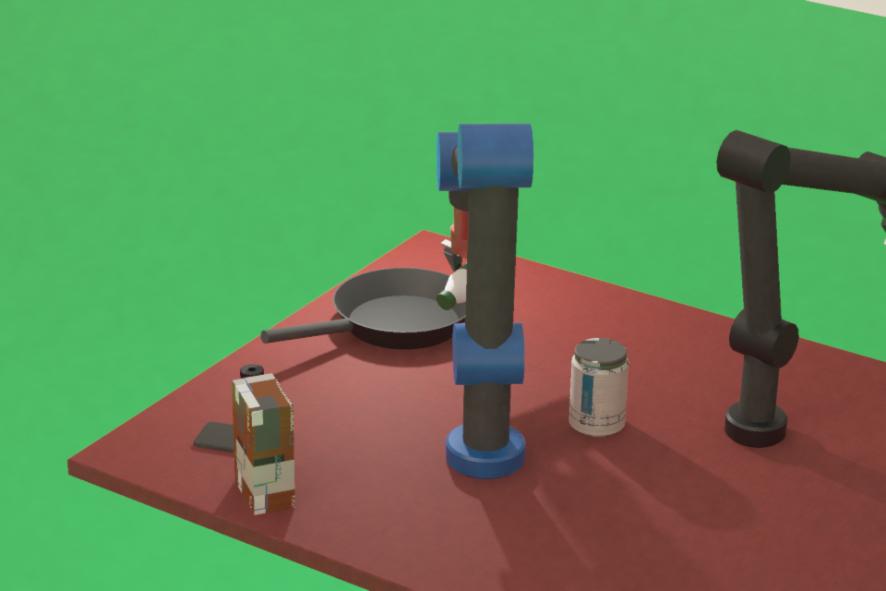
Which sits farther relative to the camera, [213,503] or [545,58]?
[545,58]

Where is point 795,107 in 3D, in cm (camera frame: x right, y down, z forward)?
(112.5, -60.0, 689.6)

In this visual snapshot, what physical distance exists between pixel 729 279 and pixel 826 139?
106.3 cm

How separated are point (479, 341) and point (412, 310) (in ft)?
1.85

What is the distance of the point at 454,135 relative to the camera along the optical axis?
3.27 m

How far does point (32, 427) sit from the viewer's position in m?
5.04

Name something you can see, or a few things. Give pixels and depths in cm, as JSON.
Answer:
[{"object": "box", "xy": [263, 443], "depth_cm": 305.9}]

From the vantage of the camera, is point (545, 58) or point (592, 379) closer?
point (592, 379)

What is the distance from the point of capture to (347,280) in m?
3.69

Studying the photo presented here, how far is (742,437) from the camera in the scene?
329.5 centimetres

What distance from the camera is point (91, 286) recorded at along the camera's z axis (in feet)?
18.66

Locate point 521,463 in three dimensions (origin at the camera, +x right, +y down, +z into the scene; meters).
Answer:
(0.118, 0.250, 3.228)

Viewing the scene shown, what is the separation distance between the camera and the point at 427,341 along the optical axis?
355.5 cm

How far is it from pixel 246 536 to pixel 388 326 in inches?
25.27

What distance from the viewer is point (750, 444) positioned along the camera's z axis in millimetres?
3294

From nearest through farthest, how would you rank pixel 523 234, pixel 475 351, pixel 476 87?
pixel 475 351 < pixel 523 234 < pixel 476 87

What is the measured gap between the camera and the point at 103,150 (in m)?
6.50

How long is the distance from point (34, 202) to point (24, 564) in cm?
184.7
